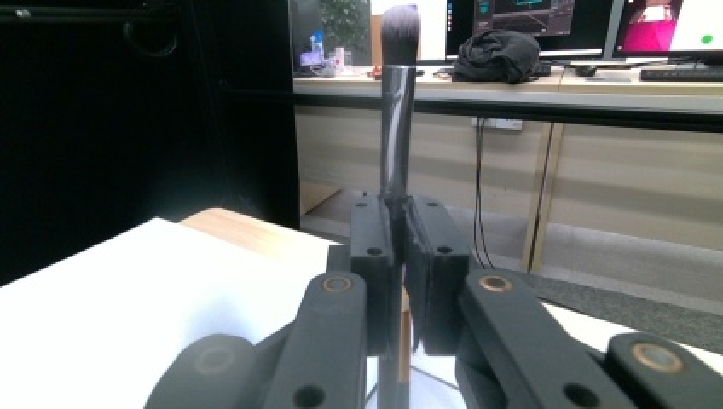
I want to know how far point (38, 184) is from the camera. About 106.5cm.
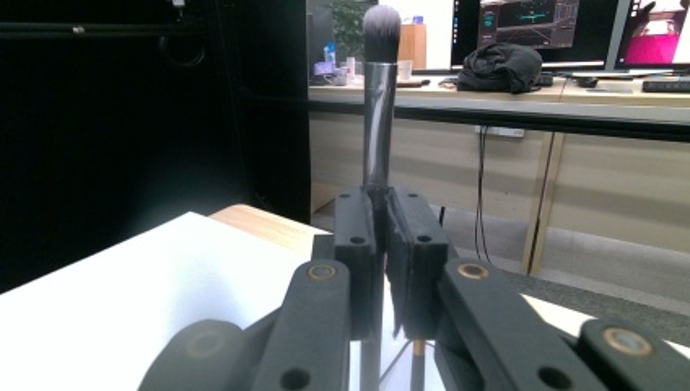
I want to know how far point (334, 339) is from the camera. About 5.3cm.
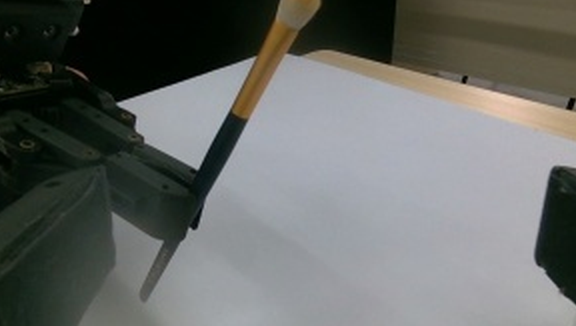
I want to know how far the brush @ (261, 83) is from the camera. About 14.3cm.
